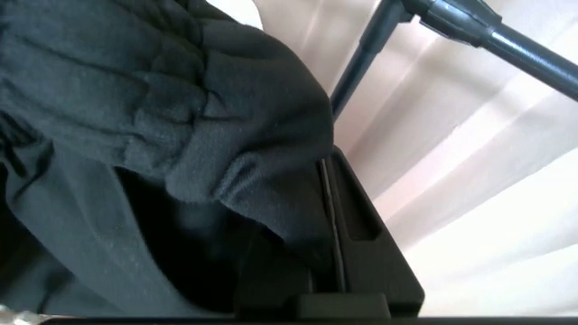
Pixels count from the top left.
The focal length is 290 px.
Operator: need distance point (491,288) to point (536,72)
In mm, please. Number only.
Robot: 755
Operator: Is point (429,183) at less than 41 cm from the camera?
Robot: No.
